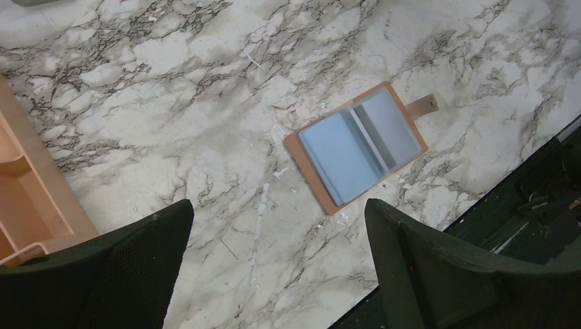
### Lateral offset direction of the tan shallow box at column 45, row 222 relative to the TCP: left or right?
Left

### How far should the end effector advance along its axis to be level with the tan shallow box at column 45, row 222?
6 centimeters

